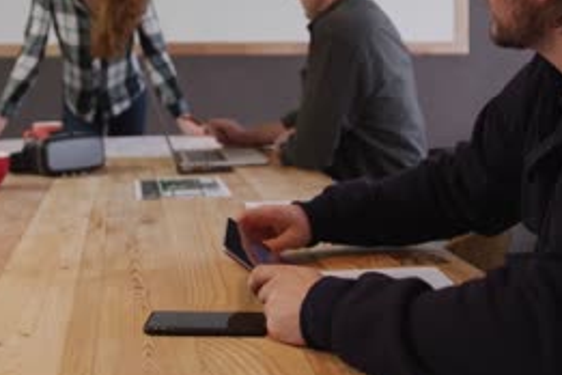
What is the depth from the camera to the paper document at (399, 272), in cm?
120.1
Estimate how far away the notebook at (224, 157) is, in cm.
225.1
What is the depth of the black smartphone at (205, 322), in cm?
99.0
